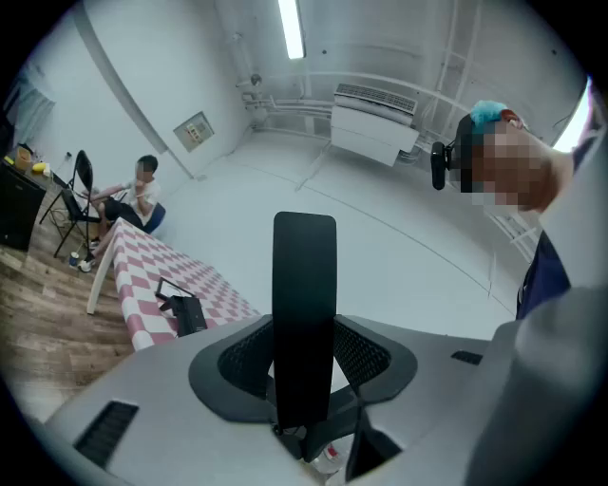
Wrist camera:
> Is pixel (305, 200) farther from the camera than pixel (230, 164), or is it the other way around?
pixel (230, 164)
> How far apart are pixel (215, 146) and pixel (230, 164) in real space, point to point? (in centimetres)
approx. 49 cm
> Find out if pixel (215, 146) is farther than 500 cm from the camera
(Y/N)
N
> Pixel (197, 221) is how far from the camera? (in centimetres)
approx. 166 cm
> Is pixel (381, 253) more distant from the camera than 53 cm? (Y/N)
Y
> Am I right that pixel (380, 313) is closer to the camera than pixel (315, 204), or not? (Y/N)
Y
